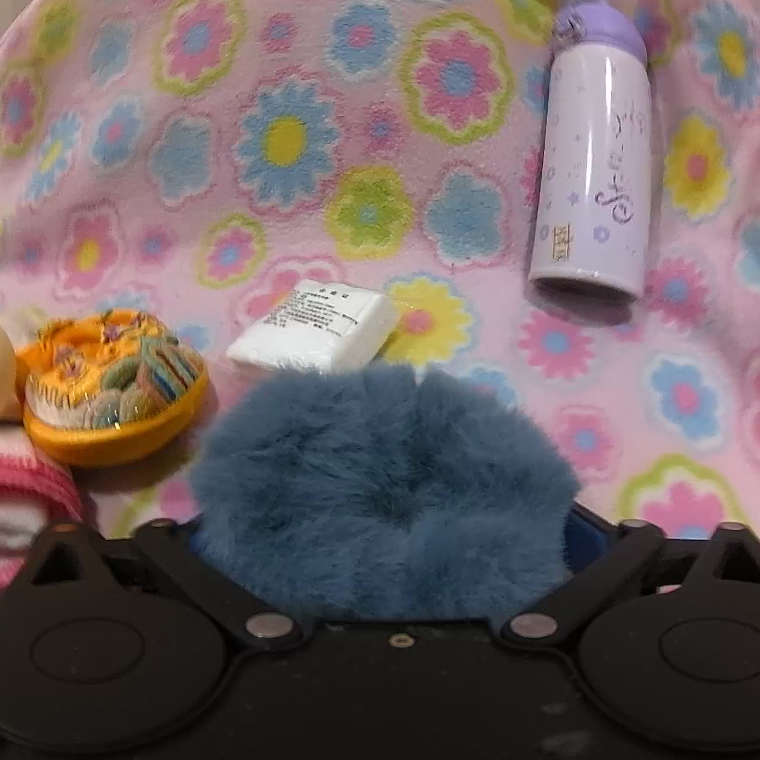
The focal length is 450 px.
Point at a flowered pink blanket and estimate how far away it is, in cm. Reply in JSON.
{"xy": [333, 171], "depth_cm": 23.5}
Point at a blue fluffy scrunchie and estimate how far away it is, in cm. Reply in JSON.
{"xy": [381, 473], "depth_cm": 11.0}
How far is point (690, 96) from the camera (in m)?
0.18
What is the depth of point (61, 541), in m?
0.07
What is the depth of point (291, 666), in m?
0.05
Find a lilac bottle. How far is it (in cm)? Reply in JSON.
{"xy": [592, 171], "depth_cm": 19.6}
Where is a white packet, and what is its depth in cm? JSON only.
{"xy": [315, 334], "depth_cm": 17.6}
